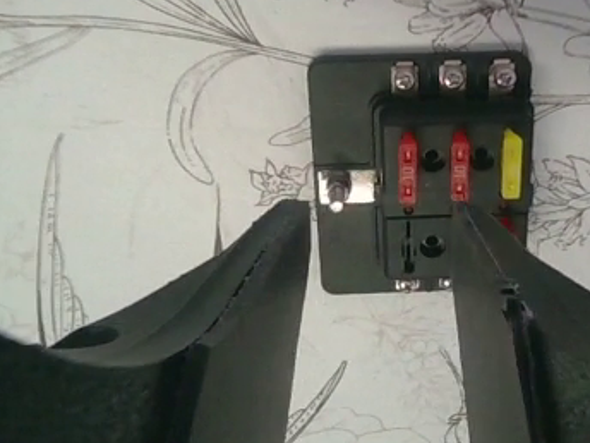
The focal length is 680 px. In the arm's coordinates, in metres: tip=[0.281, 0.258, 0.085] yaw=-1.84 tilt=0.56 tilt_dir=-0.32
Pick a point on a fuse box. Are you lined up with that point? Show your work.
Fuse box: at (422, 172)
Where the gripper would land: (365, 123)
Gap right in the image ≈ 0.017 m
Gap up in the image ≈ -0.010 m
Image right, in the arm's axes = (cos(yaw), sin(yaw)) = (cos(-1.84), sin(-1.84)) = (-0.266, -0.964)
Image up, in the arm's axes = (-sin(yaw), cos(yaw)) = (0.964, -0.266)
Move = gap right · image right + gap up · image up = 0.017 · (-0.266, -0.964) + (-0.010) · (0.964, -0.266) = (-0.014, -0.014) m
Target = tip + move = (0.281, 0.258) + (-0.014, -0.014) = (0.267, 0.244) m
Length of the move = √((-0.014)² + (-0.014)²) = 0.01980 m
Lined up (within 0.02 m)? 0.01980 < 0.02, so yes
